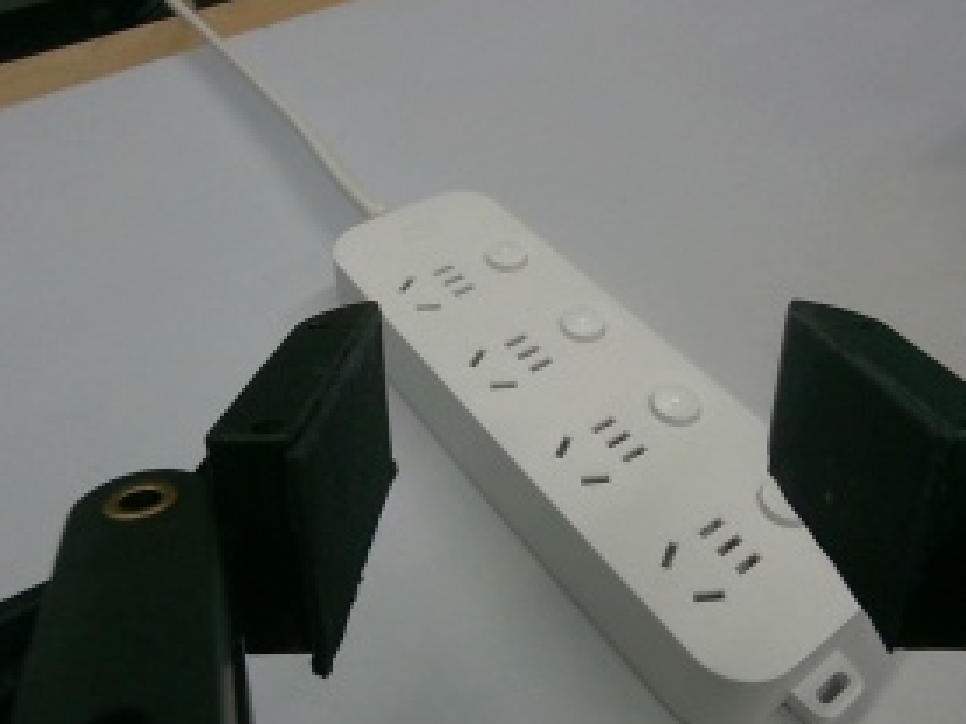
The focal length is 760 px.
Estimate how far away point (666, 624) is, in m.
0.178
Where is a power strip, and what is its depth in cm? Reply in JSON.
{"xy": [603, 442], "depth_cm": 21.4}
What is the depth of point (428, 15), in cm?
47.7
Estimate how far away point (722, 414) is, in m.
0.222
